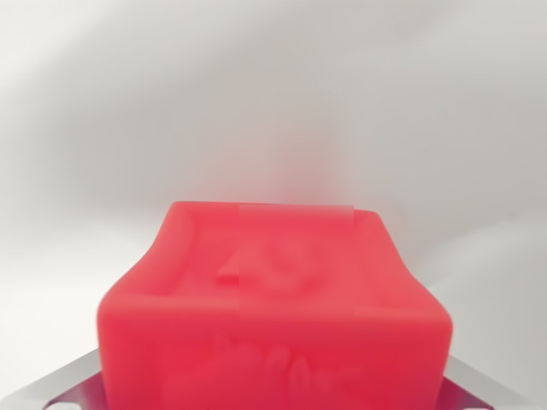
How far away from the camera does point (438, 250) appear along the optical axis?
0.133m

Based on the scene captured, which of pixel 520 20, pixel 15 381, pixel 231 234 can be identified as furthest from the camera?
pixel 15 381

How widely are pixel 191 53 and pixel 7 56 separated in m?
0.050

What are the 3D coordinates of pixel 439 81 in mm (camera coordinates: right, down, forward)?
(44, -34, 119)

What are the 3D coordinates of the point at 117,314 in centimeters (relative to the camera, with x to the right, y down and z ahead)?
(-2.5, 1.7, 6.8)

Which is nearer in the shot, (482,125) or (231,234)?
(231,234)

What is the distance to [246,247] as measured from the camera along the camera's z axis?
0.087m

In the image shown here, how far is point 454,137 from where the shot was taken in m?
0.123

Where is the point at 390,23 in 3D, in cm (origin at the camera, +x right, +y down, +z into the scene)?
(2.9, -4.8, 11.5)

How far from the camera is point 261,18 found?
0.376 ft

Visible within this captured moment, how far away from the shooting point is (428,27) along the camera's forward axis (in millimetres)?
115

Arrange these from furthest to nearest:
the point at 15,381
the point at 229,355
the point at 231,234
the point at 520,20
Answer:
the point at 15,381
the point at 520,20
the point at 231,234
the point at 229,355

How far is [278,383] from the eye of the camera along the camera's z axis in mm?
72

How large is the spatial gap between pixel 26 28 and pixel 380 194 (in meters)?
0.108

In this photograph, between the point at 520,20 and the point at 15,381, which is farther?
the point at 15,381

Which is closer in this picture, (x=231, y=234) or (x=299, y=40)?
(x=231, y=234)

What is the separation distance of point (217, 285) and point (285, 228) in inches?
0.96

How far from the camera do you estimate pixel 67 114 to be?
12.2cm

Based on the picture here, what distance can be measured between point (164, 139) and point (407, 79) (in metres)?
0.070

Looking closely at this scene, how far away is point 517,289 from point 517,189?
3.3 cm

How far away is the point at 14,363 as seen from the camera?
147 mm

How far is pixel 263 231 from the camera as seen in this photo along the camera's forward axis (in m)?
0.094

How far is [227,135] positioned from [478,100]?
2.76 inches
